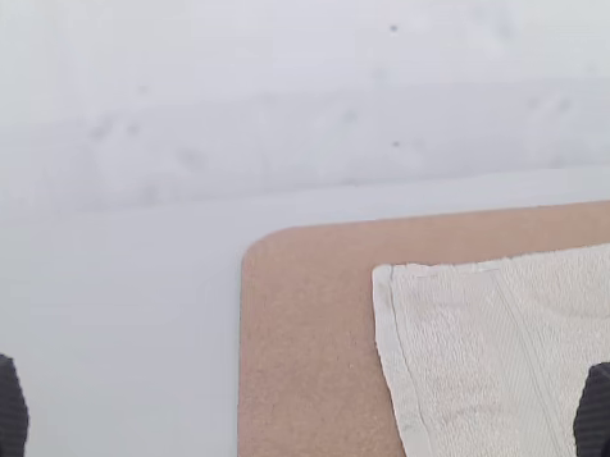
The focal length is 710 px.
Report the depth value at pixel (x=513, y=336).

16.1 inches

quick check: pixel (x=379, y=106) or the towel at (x=491, y=387) closer to cam?

the towel at (x=491, y=387)

What distance is pixel (x=554, y=388) from the camera at?

14.8 inches

If I'm looking through this camera, how far away is pixel (x=28, y=247)?

20.0 inches

Pixel (x=224, y=181) is less than 10 inches from camera, true? True or false?

false

The towel at (x=491, y=387) is how far from pixel (x=224, y=181)?

20.9 inches

Report the point-to-point distance between pixel (x=379, y=106) and pixel (x=554, y=388).

19.0 inches

